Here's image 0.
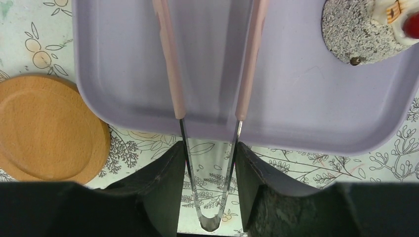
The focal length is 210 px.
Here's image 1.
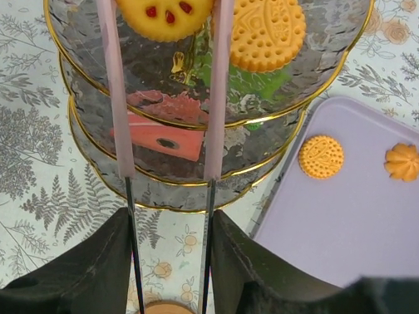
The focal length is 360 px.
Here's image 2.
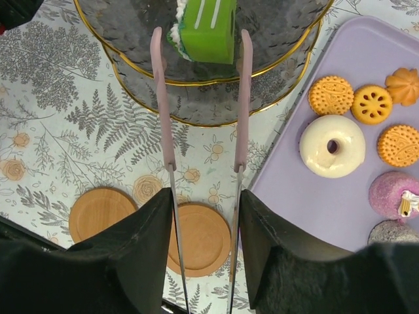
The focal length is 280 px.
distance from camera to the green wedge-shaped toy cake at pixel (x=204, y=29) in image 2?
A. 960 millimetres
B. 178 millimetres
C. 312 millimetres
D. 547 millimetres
B
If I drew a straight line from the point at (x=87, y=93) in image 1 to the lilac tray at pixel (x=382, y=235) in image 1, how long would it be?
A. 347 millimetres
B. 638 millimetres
A
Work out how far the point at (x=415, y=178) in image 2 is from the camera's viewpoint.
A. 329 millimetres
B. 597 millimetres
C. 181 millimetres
A
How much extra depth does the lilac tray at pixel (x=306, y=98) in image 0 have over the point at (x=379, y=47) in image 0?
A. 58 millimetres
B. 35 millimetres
B
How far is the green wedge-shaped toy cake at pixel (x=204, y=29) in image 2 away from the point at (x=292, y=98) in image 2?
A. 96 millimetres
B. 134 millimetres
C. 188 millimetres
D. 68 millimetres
C
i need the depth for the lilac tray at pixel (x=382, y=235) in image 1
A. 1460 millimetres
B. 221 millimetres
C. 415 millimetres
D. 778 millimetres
C
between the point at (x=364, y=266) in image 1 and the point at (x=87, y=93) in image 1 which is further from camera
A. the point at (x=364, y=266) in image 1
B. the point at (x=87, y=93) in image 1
A
